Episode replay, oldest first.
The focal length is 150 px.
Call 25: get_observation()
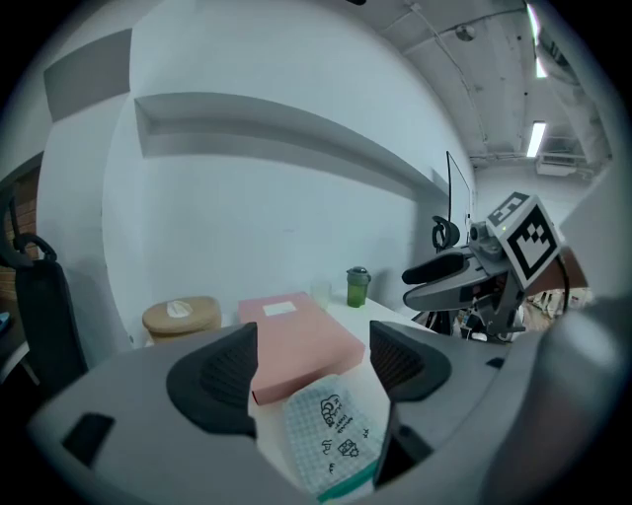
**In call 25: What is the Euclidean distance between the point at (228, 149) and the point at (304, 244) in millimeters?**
roughly 496 mm

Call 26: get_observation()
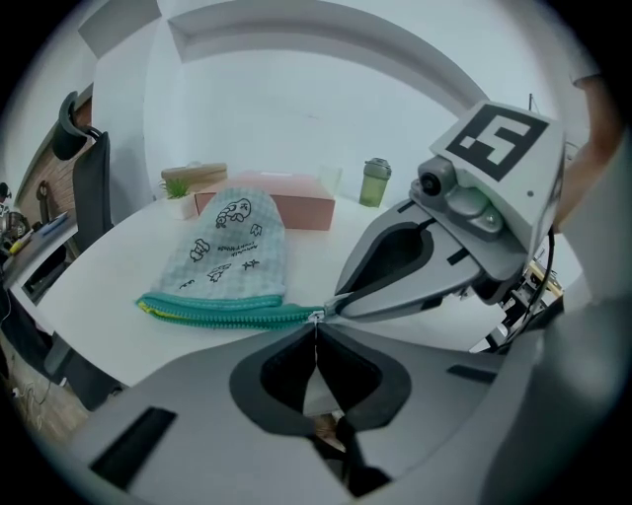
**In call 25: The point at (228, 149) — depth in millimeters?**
roughly 445 mm

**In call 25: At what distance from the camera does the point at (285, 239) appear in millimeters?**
roughly 620 mm

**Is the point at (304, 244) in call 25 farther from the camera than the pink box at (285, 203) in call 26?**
yes

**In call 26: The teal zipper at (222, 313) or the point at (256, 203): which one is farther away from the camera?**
the point at (256, 203)

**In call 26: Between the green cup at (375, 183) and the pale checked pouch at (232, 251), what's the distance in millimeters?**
roughly 434 mm

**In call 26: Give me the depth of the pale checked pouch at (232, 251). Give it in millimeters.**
roughly 164 mm

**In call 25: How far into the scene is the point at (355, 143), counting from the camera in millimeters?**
roughly 605 mm

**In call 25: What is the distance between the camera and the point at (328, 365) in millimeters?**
roughly 234 mm

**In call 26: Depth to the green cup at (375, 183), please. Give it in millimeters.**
roughly 415 mm

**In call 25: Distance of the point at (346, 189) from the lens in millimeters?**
roughly 730 mm

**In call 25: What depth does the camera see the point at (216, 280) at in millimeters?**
roughly 506 mm

